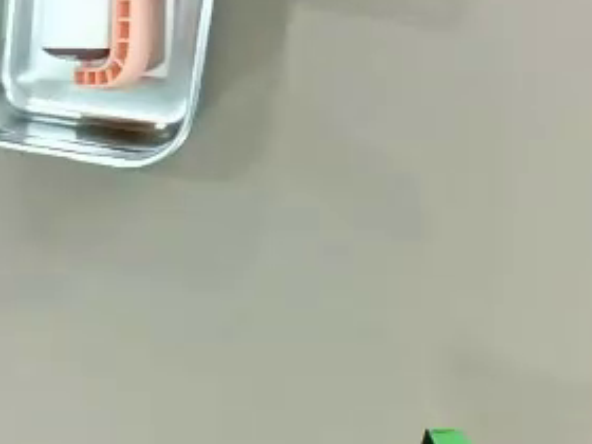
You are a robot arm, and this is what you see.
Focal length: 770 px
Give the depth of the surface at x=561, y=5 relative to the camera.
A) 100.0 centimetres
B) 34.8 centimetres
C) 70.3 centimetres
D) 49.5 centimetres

B

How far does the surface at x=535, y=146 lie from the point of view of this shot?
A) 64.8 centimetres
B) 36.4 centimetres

B

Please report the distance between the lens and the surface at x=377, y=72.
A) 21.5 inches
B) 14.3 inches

B

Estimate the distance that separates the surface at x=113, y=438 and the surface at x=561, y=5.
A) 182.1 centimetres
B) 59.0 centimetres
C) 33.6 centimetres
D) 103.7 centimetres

C

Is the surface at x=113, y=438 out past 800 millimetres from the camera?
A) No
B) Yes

A

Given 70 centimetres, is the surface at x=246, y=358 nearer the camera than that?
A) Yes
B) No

A

